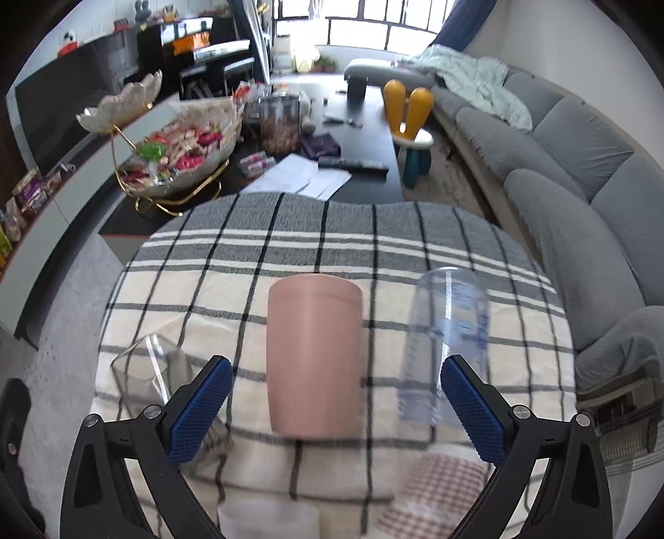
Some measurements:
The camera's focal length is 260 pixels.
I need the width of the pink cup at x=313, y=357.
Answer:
about 7.0 centimeters
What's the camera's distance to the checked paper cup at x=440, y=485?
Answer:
about 11.9 centimeters
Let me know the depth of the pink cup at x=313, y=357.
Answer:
about 15.7 centimeters
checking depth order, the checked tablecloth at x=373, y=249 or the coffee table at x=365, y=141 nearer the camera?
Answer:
the checked tablecloth
